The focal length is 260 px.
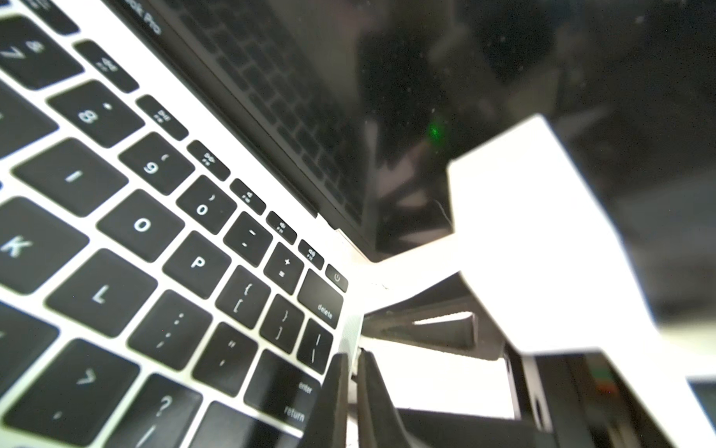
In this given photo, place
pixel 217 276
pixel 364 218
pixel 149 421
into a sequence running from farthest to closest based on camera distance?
1. pixel 364 218
2. pixel 217 276
3. pixel 149 421

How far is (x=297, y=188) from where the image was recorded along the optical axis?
0.13 meters

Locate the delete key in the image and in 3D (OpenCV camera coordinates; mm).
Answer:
(322, 301), at (-17, 33, 121)

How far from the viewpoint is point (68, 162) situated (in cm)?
6.7

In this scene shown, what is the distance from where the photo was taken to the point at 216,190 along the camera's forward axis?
9.7 cm

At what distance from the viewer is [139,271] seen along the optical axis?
0.237ft

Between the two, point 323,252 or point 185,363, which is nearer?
point 185,363

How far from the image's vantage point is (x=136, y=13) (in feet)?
0.31

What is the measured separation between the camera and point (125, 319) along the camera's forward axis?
0.219 feet

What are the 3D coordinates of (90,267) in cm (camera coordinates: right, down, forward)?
(-6.8, 1.0, 6.5)

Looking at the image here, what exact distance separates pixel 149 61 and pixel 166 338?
0.294 feet

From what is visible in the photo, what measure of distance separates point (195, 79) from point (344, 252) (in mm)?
100

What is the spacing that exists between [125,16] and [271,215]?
83 mm

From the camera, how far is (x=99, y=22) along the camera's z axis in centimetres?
8.3

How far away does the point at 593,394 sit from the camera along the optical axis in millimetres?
83

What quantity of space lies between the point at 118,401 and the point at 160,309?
0.02 m

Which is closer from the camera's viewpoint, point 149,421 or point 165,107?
point 149,421

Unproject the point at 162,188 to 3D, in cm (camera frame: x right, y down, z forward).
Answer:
(-6.3, -1.1, 8.3)

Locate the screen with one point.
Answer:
[388,92]
